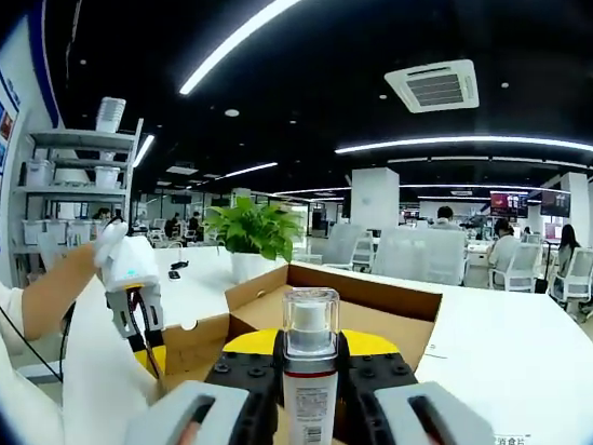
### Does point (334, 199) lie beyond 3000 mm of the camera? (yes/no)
Yes

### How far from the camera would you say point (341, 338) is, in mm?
Depth: 100 mm.

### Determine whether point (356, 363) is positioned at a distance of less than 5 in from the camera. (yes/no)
Yes

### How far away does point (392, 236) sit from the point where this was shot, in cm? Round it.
Approximately 110 cm.

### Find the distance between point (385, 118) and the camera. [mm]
2923 mm from the camera.

